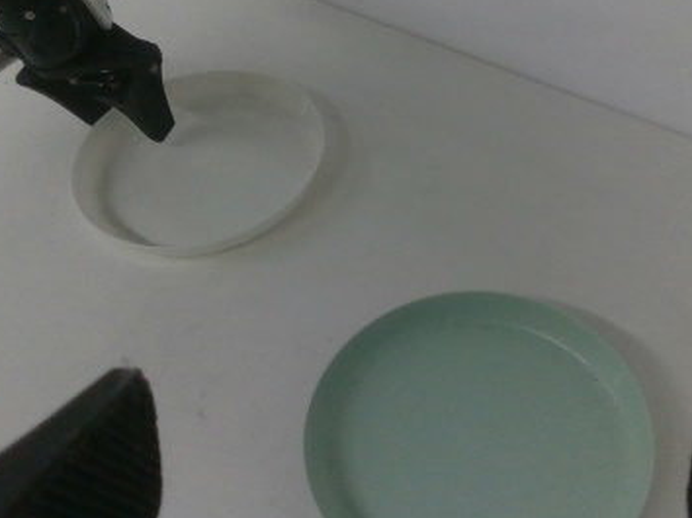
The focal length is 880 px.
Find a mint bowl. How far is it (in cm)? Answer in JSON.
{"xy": [481, 425], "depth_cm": 49.6}
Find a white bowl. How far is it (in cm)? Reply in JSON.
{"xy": [214, 161], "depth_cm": 65.8}
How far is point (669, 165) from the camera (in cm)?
62.0
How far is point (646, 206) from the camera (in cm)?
59.7
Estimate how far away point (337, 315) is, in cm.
55.9
